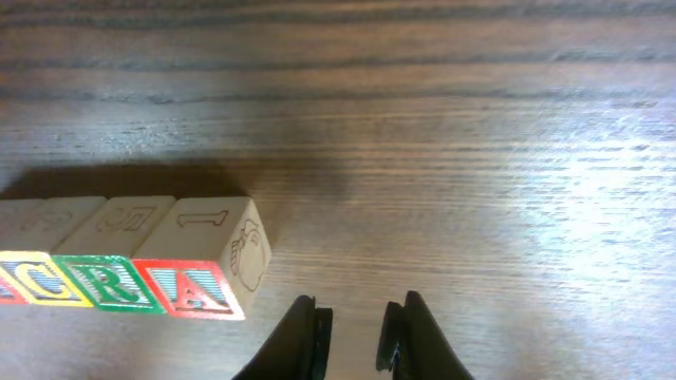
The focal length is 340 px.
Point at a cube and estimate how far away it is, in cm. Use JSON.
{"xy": [43, 227], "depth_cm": 11.8}
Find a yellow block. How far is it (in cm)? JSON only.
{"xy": [36, 265], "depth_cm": 11.2}
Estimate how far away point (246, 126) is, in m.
0.106
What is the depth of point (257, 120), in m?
0.104
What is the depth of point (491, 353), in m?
0.158
